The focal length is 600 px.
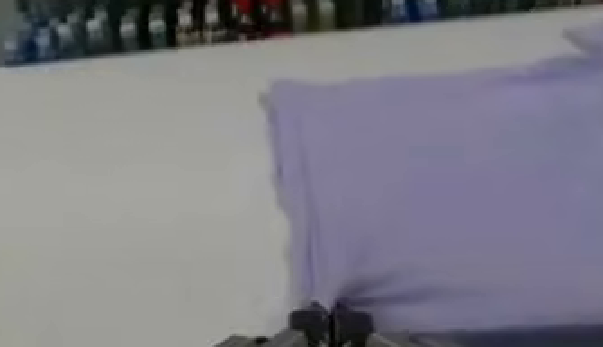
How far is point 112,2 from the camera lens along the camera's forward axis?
1.625 m

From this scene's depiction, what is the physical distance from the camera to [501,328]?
1.084 ft

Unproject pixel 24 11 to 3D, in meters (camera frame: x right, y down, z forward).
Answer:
(-0.762, -0.444, 1.615)

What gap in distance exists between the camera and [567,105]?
533 millimetres

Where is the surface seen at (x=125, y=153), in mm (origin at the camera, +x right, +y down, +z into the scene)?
(-158, -18, 529)

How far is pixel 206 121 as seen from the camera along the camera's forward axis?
565mm

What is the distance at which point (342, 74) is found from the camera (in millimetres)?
628

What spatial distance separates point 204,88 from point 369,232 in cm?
29.1

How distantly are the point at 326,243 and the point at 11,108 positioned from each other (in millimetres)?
404

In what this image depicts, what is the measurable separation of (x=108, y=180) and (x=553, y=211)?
34.8 cm

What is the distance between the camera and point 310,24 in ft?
5.033

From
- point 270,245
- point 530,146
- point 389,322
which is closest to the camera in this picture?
point 389,322

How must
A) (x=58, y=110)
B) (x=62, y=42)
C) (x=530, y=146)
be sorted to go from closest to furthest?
(x=530, y=146) < (x=58, y=110) < (x=62, y=42)

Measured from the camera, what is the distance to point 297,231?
1.372 feet

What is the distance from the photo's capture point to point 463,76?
0.592 meters

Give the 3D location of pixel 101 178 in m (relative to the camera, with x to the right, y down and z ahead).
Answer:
(-0.168, 0.005, 0.496)

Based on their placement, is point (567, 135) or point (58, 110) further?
point (58, 110)

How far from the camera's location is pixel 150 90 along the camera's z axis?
2.069ft

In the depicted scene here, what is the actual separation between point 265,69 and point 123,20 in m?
1.010

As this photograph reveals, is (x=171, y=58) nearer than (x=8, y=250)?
No

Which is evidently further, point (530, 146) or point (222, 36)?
point (222, 36)

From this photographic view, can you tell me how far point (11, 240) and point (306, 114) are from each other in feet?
0.897

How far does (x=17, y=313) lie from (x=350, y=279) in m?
0.214
